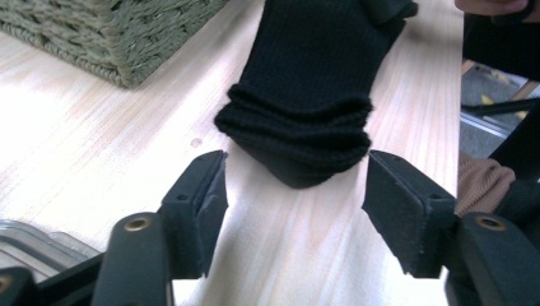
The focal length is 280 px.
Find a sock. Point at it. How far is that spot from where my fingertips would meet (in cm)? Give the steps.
Where the fingertips would meet: at (293, 171), depth: about 11.4 cm
Sock: at (293, 117), depth: about 14.5 cm
Forward = object depth - fingertip depth = 14.5 - 11.4 = 3.1 cm
Right of the fingertips: about 0.3 cm
Down from the fingertips: about -2.6 cm
Straight-line distance = sqrt(forward^2 + right^2 + down^2) = sqrt(3.1^2 + 0.3^2 + (-2.6)^2) = 4.1 cm
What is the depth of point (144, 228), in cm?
6.4
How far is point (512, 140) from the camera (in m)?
0.340
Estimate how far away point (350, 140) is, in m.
0.140
